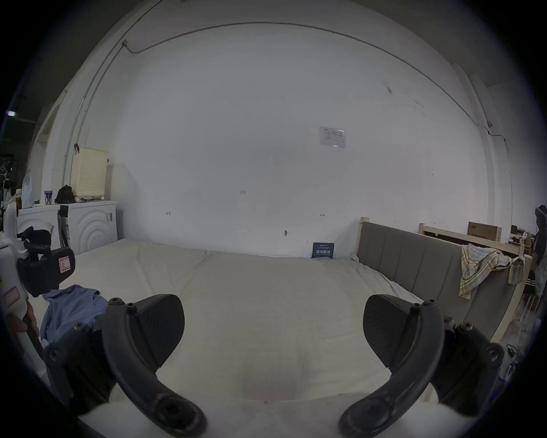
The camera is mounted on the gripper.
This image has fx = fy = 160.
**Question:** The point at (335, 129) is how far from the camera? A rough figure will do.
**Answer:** The point at (335, 129) sits about 45 in away.

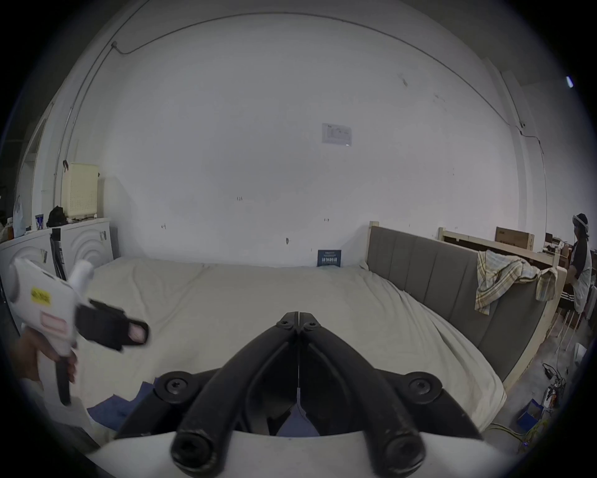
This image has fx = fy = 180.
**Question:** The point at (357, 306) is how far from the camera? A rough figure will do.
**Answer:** The point at (357, 306) sits about 27 in away.

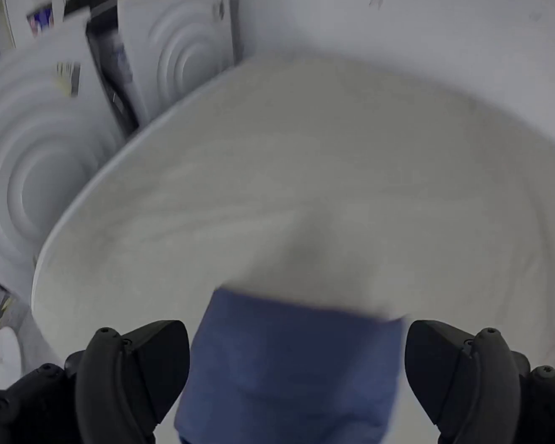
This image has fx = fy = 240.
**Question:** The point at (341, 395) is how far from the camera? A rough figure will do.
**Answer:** The point at (341, 395) sits about 8 in away.

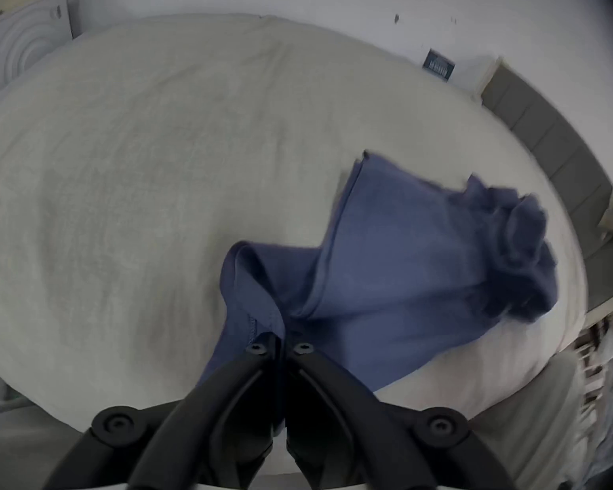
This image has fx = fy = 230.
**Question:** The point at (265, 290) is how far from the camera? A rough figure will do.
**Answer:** The point at (265, 290) sits about 5 in away.

